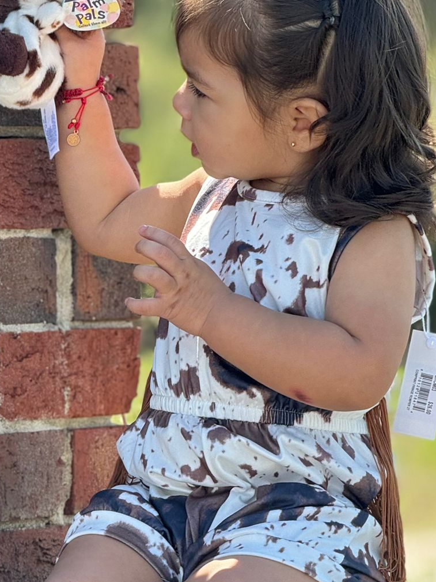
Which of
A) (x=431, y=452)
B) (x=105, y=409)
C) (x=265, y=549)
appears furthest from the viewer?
(x=431, y=452)

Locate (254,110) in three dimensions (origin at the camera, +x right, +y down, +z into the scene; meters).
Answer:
(0.05, -0.23, 4.34)

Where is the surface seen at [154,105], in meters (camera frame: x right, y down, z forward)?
(-0.77, -2.22, 40.27)

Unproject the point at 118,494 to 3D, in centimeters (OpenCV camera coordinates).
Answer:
(-13, 26, 436)

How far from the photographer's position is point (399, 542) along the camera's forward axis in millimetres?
4405

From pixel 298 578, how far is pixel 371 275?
435 millimetres

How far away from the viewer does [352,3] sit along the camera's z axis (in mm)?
4322

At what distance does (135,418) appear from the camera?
482cm

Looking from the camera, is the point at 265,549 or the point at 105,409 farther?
the point at 105,409

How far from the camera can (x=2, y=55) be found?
4320 mm

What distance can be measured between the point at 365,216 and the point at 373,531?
0.40 meters

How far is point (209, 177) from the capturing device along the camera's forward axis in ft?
15.3

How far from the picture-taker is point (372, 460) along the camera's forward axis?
4345 millimetres

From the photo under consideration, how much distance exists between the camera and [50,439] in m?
4.68

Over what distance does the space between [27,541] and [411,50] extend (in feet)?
2.88

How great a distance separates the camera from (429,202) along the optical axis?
4.35 metres

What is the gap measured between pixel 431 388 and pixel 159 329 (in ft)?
1.22

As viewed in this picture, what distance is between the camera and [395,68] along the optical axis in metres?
4.37

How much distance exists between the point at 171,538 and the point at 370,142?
1.88ft

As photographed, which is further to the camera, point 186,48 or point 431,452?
point 431,452

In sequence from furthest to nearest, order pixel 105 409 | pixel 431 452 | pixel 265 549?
pixel 431 452 → pixel 105 409 → pixel 265 549

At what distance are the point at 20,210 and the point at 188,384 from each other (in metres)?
0.43
